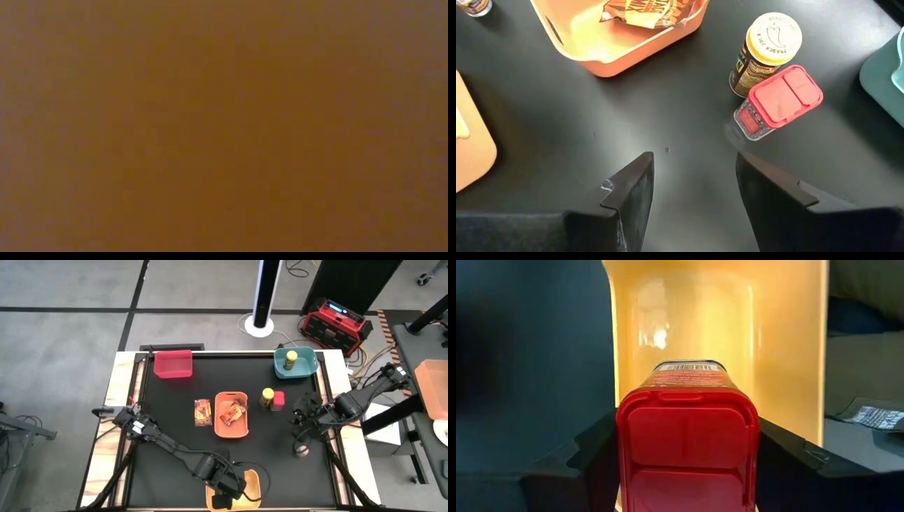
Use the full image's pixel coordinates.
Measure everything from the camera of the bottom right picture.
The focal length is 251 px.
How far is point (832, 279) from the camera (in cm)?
24.5
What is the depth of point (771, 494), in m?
0.077
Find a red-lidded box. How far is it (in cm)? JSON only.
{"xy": [687, 437], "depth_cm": 7.9}
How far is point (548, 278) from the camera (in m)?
0.221
